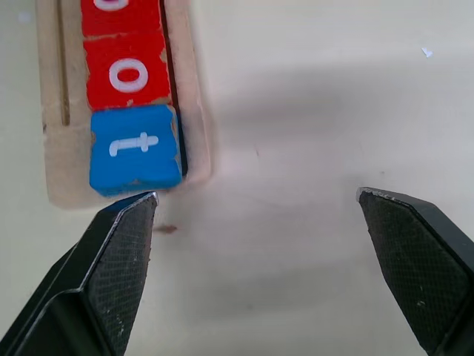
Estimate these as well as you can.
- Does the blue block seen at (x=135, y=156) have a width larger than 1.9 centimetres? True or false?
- true
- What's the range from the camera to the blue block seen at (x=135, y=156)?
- 105 millimetres
